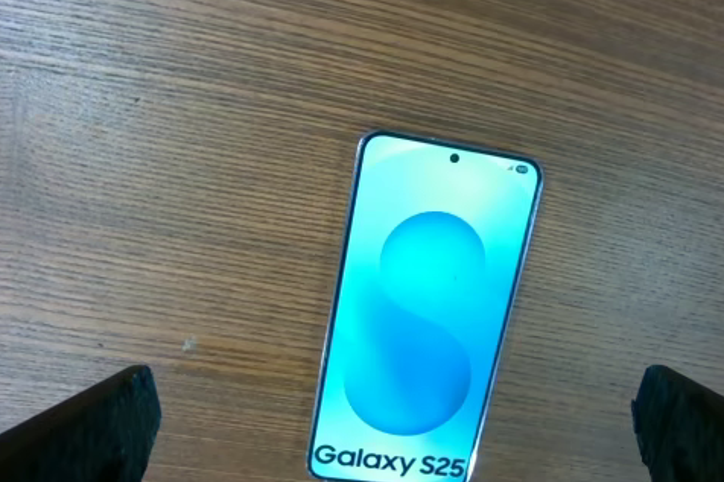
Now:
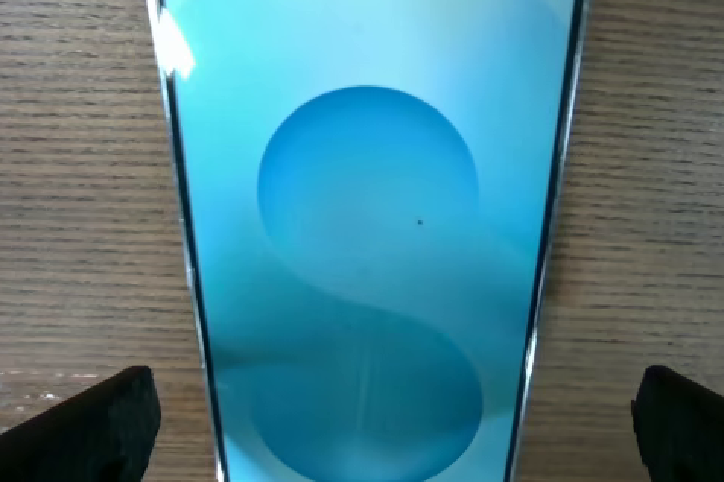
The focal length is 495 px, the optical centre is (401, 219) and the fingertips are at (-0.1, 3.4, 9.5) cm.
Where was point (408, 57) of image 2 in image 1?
[463, 202]
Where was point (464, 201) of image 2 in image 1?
[476, 270]
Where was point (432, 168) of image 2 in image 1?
[465, 253]
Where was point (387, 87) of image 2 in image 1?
[451, 214]
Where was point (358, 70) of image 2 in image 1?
[440, 204]
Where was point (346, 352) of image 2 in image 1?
[406, 344]
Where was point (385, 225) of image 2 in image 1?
[438, 278]
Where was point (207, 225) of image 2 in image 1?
[351, 267]
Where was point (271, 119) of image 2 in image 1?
[397, 220]
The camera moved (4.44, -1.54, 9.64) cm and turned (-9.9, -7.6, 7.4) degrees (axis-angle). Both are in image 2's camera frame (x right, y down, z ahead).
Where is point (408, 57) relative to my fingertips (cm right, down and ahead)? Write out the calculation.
In image 1: (463, 202)
Lens distortion: small
Without the rotation = (463, 202) rotated by (9.9, 7.6, -7.4) degrees = (525, 101)
Parallax in x = 525 - 408 = 117 px
Pixels from centre = 525 - 401 = 124 px
Depth = (focal length * move right - pixels from centre * move ahead) / parallax = (495 * 4.44 - 124 * 9.64) / 117 = (2197.8 - 1195.36) / 117 = 1002.44 / 117 = 8.6 cm
Right of the camera = (x - centre x) * depth / focal length = (408 - 401) * 8.6 / 495 = 0.1 cm
Down from the camera = (y - centre y) * depth / focal length = (57 - 219) * 8.6 / 495 = -2.8 cm
From the fingertips = (right, down, depth) - fingertips = (0.1, -2.8, 8.6) - (-0.1, 3.4, 9.5) = (0.2, -6.2, -0.9) cm
Would closing now pinch that exact spot? no
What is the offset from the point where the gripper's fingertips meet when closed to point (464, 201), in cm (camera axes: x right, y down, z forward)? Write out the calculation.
In image 1: (476, 270)
Lens distortion: small
Without the rotation = (476, 270) rotated by (9.9, 7.6, -7.4) degrees = (545, 170)
Parallax in x = 545 - 464 = 81 px
Pixels from centre = 545 - 401 = 144 px
Depth = (focal length * move right - pixels from centre * move ahead) / parallax = (495 * 4.44 - 144 * 9.64) / 81 = (2197.8 - 1388.16) / 81 = 809.64 / 81 = 10.0 cm
Right of the camera = (x - centre x) * depth / focal length = (464 - 401) * 10.0 / 495 = 1.3 cm
Down from the camera = (y - centre y) * depth / focal length = (201 - 219) * 10.0 / 495 = -0.4 cm
From the fingertips = (right, down, depth) - fingertips = (1.3, -0.4, 10.0) - (-0.1, 3.4, 9.5) = (1.4, -3.8, 0.5) cm
Would closing now pinch that exact spot? no
